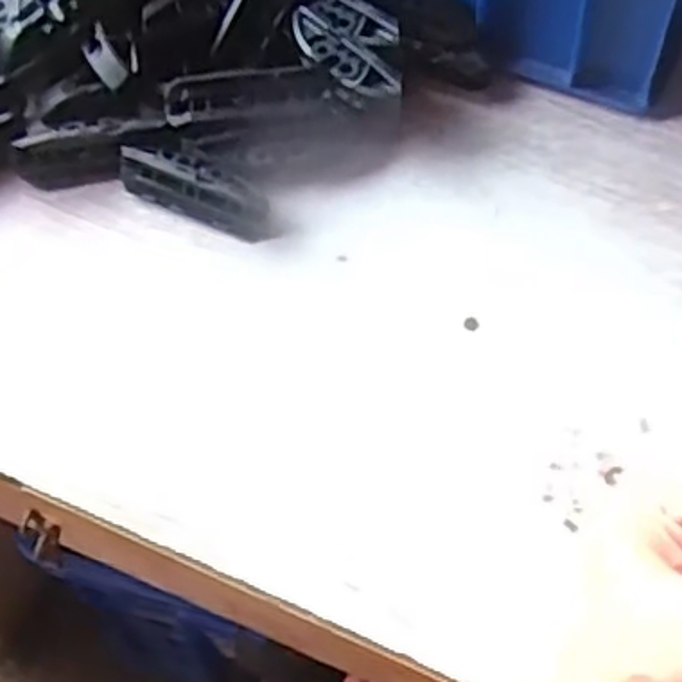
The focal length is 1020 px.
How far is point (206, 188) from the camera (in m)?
0.436
